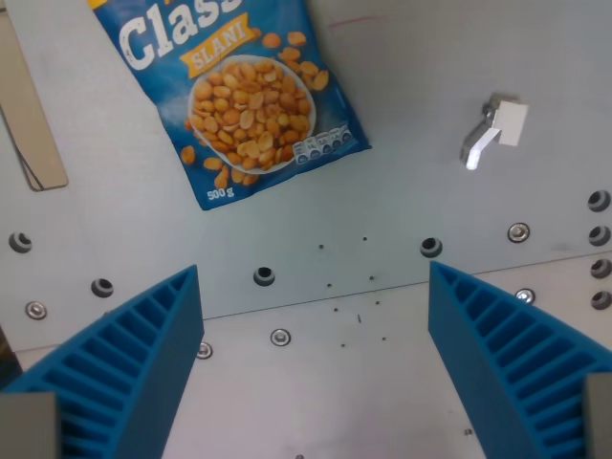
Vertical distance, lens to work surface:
0.429 meters
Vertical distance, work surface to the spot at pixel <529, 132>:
0.000 meters
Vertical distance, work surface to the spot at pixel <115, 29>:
0.026 meters
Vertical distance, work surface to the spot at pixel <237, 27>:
0.036 meters
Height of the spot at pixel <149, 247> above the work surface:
0.000 meters
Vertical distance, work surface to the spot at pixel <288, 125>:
0.022 meters
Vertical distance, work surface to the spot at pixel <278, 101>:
0.025 meters
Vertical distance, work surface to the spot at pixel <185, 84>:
0.029 meters
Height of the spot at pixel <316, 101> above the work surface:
0.027 meters
